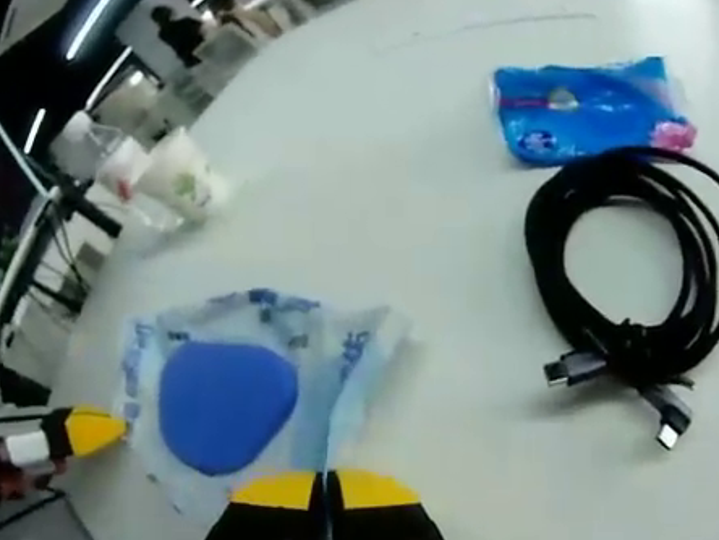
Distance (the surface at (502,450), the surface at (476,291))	6.6 centimeters
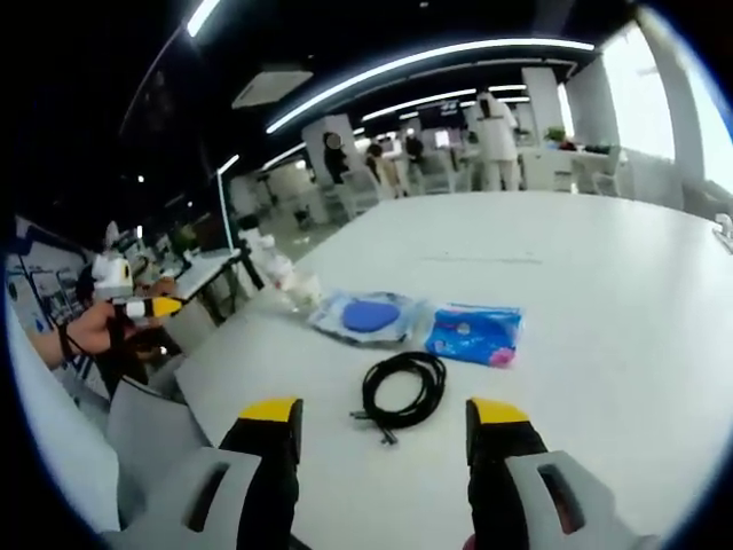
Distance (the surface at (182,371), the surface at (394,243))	68.1 centimeters
